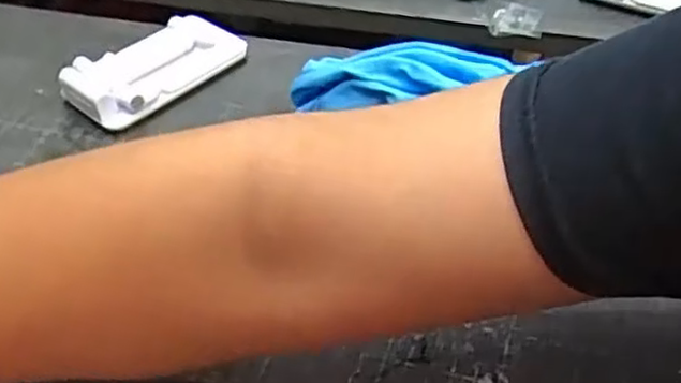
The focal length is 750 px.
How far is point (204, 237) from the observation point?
0.259 metres

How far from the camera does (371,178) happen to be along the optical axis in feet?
0.805

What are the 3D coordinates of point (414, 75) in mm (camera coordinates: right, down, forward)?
(39, -61, 395)

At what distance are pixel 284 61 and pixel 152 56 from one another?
3.36 inches

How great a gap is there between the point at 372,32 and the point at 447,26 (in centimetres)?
6.0

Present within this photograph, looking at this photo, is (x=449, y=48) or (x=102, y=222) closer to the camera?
(x=102, y=222)

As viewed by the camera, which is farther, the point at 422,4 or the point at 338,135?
the point at 422,4

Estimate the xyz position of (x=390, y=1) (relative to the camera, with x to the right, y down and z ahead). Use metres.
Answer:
(0.037, -0.138, 0.538)

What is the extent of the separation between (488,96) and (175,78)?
10.91 inches

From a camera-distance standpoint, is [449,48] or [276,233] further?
[449,48]

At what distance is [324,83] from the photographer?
1.348 feet

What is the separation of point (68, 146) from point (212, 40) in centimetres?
11.3

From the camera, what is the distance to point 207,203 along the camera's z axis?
0.257 m

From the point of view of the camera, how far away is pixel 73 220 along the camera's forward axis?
0.860ft

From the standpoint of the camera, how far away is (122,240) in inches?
10.30

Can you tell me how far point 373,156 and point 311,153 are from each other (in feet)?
0.072

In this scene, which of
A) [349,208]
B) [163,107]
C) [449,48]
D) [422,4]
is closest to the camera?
[349,208]

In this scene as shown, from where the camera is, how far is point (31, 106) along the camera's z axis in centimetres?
49.6

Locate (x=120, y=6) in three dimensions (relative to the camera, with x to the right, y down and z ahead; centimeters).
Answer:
(-17.7, -14.9, 61.4)

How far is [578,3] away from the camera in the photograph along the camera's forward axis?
0.522 m

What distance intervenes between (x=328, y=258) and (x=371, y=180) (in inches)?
1.23

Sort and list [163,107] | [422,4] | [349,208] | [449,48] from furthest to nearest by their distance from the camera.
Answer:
[422,4] → [163,107] → [449,48] → [349,208]

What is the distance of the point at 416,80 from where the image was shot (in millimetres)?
394
